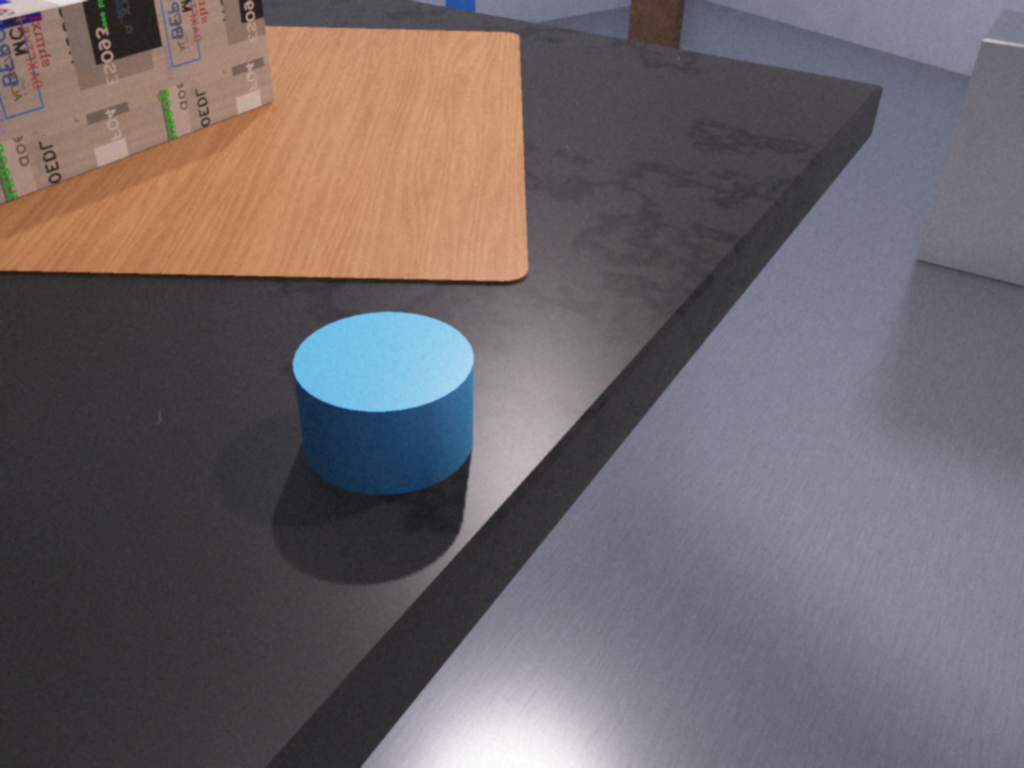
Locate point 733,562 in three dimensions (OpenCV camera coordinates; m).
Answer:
(0.285, 0.230, 1.222)

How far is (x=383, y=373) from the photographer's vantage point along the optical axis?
0.730ft

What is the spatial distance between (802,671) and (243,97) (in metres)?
0.920

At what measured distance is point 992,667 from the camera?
1095 millimetres

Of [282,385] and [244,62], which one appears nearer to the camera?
[282,385]

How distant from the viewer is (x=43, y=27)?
33.6 cm

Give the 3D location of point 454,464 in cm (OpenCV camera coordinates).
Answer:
(-1.4, 2.0, 23.1)

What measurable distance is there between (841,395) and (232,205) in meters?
1.346

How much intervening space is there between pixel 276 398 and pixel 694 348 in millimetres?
145

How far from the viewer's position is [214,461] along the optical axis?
23.3cm

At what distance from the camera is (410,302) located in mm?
298

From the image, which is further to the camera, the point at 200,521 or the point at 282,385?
the point at 282,385

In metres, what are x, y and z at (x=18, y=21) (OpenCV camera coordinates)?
(-0.171, -0.125, 0.328)

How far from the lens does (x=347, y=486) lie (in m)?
0.225

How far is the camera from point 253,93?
0.430 metres

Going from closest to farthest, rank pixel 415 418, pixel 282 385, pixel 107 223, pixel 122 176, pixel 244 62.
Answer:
pixel 415 418 < pixel 282 385 < pixel 107 223 < pixel 122 176 < pixel 244 62

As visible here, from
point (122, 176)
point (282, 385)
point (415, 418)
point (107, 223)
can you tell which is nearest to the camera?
point (415, 418)

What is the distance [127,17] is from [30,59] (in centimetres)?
4.4

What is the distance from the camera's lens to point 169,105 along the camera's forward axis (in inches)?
15.48

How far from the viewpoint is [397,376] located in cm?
22.2

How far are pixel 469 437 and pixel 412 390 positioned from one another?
2.4 centimetres

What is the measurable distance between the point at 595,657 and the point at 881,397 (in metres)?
0.727

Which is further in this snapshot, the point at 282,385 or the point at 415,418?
the point at 282,385
